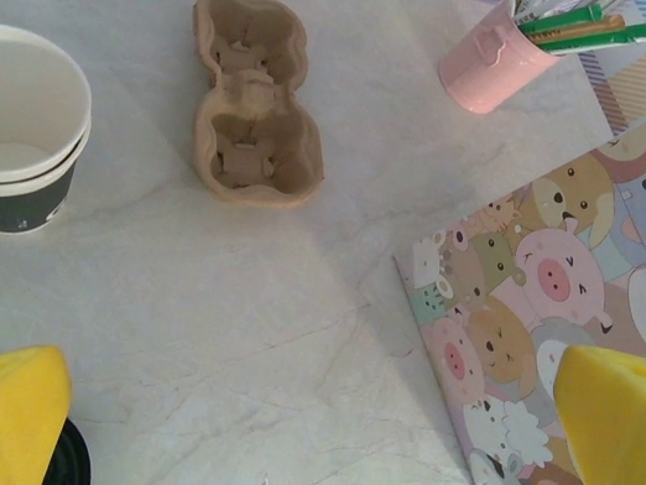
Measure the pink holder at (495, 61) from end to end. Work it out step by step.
True size ≈ 10.7 cm
Endpoints: (456, 99), (523, 36)
Size in the image = √((523 − 456)² + (99 − 36)²) = 92 px
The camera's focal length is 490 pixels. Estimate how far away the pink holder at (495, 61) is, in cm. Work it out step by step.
Depth = focal length × true size / size in the image = 490 × 10.7 / 92 = 57.0 cm
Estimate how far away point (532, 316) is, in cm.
31.8
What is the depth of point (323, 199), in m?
0.448
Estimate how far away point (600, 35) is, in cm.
44.8
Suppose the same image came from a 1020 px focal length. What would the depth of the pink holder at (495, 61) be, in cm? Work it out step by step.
Depth = focal length × true size / size in the image = 1020 × 10.7 / 92 = 118.6 cm
